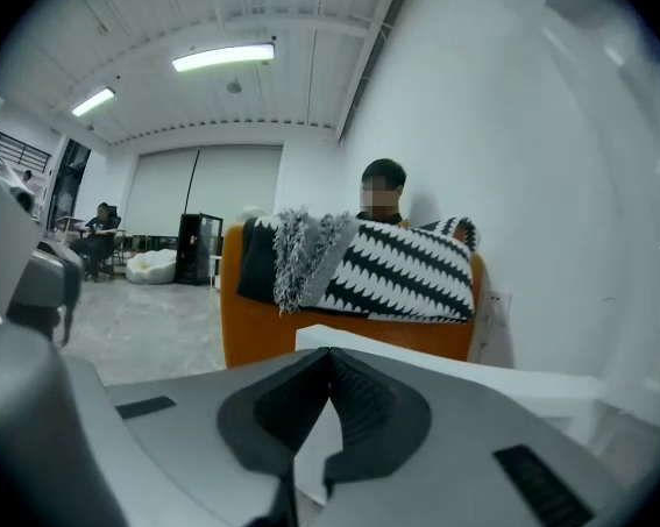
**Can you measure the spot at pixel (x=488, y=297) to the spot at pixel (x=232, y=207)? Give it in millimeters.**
3351 millimeters.

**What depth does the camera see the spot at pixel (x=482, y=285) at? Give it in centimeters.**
41.8 centimeters.

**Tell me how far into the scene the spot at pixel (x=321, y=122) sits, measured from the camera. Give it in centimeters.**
259.8 centimeters.

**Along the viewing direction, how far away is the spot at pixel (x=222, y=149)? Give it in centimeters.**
270.0 centimeters.

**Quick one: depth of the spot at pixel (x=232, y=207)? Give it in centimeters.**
274.3 centimeters.

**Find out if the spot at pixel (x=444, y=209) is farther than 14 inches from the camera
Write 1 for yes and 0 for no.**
1

